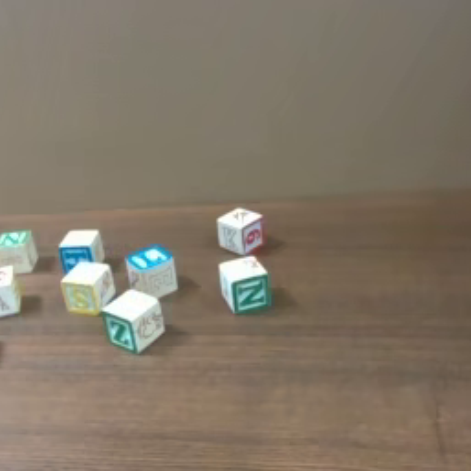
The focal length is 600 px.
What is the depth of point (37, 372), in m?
0.414
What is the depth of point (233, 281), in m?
0.442
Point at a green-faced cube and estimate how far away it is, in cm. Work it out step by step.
Position in the image: (244, 275)
Endpoints: (240, 258), (250, 310)
Size in pixels = √((250 - 240)² + (310 - 258)²) = 53 px
Real size ≈ 4.0 cm
Depth = focal length × real size / size in pixels = 600 × 4.0 / 53 = 45.3 cm
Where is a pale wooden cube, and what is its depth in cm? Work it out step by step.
Position in the image: (240, 224)
Endpoints: (218, 233), (262, 229)
Size in pixels = √((262 - 218)² + (233 - 229)²) = 44 px
Real size ≈ 3.9 cm
Depth = focal length × real size / size in pixels = 600 × 3.9 / 44 = 53.2 cm
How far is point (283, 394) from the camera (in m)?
0.365
